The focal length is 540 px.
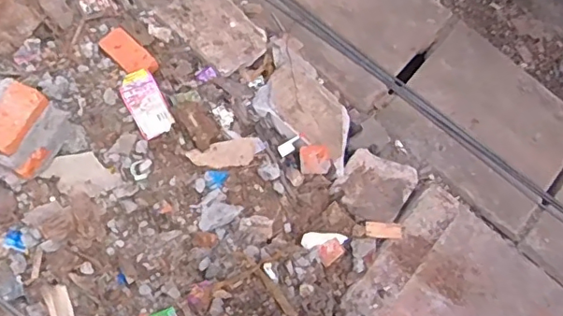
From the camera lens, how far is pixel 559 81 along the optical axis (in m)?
1.99

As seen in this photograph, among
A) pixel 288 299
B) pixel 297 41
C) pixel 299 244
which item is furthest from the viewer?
pixel 297 41

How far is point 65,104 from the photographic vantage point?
144.0cm

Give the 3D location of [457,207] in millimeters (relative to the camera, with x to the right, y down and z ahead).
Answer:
(513, 143, 1578)

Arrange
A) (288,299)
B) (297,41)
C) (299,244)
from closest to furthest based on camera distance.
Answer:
1. (288,299)
2. (299,244)
3. (297,41)

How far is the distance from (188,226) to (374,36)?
93.8cm

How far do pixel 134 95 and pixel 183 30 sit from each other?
290 millimetres

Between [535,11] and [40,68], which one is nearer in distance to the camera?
[40,68]

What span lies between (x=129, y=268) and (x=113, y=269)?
0.146 ft

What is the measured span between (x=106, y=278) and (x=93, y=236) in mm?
116

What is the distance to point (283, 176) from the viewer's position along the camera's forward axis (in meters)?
1.55

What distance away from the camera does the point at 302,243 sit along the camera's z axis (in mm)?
1490

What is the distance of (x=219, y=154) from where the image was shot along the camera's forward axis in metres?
1.52

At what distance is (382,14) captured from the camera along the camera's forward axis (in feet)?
6.31

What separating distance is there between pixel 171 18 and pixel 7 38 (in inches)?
18.25

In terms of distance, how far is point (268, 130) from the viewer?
1.62 meters

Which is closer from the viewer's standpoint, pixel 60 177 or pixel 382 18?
pixel 60 177

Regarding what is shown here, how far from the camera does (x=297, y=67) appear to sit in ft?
5.55

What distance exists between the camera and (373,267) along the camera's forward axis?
59.05 inches

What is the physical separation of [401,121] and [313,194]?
468 mm

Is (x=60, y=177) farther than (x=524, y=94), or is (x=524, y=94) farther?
(x=524, y=94)

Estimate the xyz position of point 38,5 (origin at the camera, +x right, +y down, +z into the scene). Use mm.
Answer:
(-710, -447, 1586)

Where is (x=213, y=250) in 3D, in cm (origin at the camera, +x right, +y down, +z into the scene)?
(-17.7, 24.1, 141.7)
